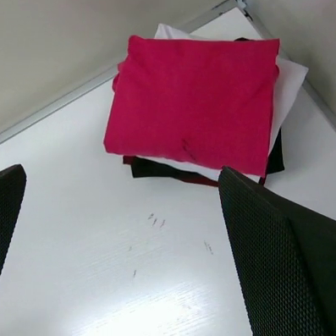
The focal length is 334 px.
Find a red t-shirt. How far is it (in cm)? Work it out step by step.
Pixel: (194, 103)
Edges: (115, 88), (271, 108)
Apparent span = √((271 - 115)² + (108 - 88)²) = 157 px
Real span ≈ 20.9 cm
Distance = focal length × real span / apparent span = 334 × 20.9 / 157 = 44.5 cm
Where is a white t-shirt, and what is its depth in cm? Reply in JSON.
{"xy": [289, 95], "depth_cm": 42.2}
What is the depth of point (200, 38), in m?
0.505
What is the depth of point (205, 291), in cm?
45.2
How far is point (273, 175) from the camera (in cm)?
47.7
